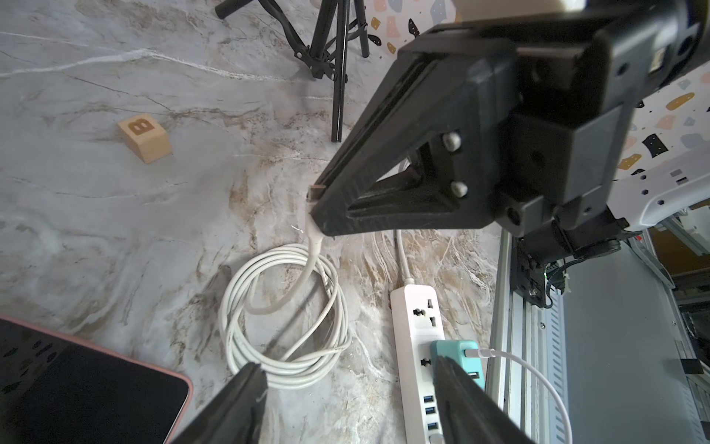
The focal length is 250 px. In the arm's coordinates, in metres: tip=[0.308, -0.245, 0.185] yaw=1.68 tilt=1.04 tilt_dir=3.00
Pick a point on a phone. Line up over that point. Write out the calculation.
Phone: at (77, 393)
Where the gripper would land: (279, 378)
Gap right in the picture ≈ -0.141 m
Gap up in the picture ≈ -0.011 m
Picture right, in the arm's axes = (cos(yaw), sin(yaw)) = (cos(1.68), sin(1.68)) = (-0.109, 0.994)
Picture up, in the arm's axes = (-sin(yaw), cos(yaw)) = (-0.994, -0.109)
Move = gap right × picture right + gap up × picture up = -0.141 × (-0.109, 0.994) + (-0.011) × (-0.994, -0.109) = (0.026, -0.139) m
Target = tip + move = (0.308, -0.245) + (0.026, -0.139) = (0.334, -0.384) m
Length of the move = √(0.026² + (-0.139)²) = 0.141 m
Lined up to begin with (within 0.02 m)? 0.141 ≥ 0.02, so no
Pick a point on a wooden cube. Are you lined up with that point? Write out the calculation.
Wooden cube: at (146, 139)
Where the gripper would land: (279, 378)
Gap right in the picture ≈ -0.162 m
Gap up in the picture ≈ 0.192 m
Picture right, in the arm's axes = (cos(yaw), sin(yaw)) = (cos(1.68), sin(1.68)) = (-0.109, 0.994)
Picture up, in the arm's axes = (-sin(yaw), cos(yaw)) = (-0.994, -0.109)
Move = gap right × picture right + gap up × picture up = -0.162 × (-0.109, 0.994) + 0.192 × (-0.994, -0.109) = (-0.173, -0.182) m
Target = tip + move = (0.308, -0.245) + (-0.173, -0.182) = (0.135, -0.427) m
Length of the move = √((-0.173)² + (-0.182)²) = 0.251 m
Lined up (within 0.02 m)? 0.251 ≥ 0.02, so no
